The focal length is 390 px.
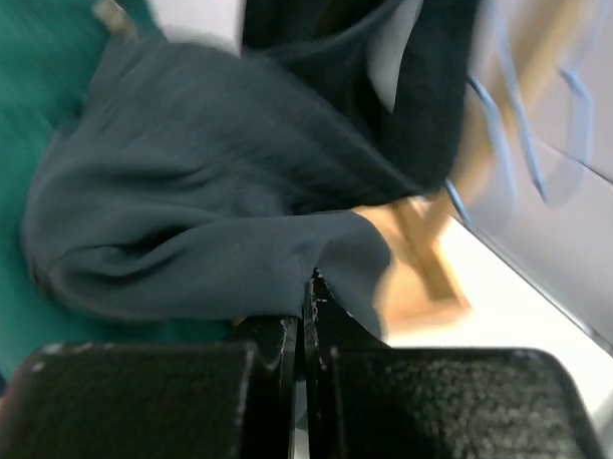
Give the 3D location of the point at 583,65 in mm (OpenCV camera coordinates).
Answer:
(349, -207, 483)

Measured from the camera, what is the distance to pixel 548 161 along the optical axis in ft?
1.848

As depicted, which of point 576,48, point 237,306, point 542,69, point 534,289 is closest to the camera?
point 237,306

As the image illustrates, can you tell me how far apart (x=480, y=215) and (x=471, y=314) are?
22.2 centimetres

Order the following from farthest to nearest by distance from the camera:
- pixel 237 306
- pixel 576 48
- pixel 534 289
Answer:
pixel 534 289 > pixel 576 48 > pixel 237 306

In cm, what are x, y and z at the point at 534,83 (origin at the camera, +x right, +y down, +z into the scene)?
(20.3, -13.0, 34.3)

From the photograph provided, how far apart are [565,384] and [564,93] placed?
612 millimetres

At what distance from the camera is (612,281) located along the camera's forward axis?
0.551 metres

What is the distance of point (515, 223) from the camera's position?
64.1cm

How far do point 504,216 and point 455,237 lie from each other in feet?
0.337

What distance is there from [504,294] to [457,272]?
0.236 feet

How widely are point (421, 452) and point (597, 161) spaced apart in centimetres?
62.4

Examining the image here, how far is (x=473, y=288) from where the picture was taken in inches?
22.34

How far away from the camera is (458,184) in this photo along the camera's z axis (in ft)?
1.412

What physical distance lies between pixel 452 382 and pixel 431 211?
0.529 meters

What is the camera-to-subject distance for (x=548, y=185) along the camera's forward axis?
1.889ft

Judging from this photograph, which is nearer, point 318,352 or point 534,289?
point 318,352

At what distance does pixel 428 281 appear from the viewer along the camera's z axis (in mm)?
546

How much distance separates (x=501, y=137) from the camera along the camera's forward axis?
1.235 feet

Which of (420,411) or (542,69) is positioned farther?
(542,69)

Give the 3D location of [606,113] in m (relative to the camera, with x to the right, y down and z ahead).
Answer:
(0.378, -0.146, 0.483)

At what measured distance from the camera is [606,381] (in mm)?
504

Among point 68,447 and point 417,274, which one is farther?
point 417,274
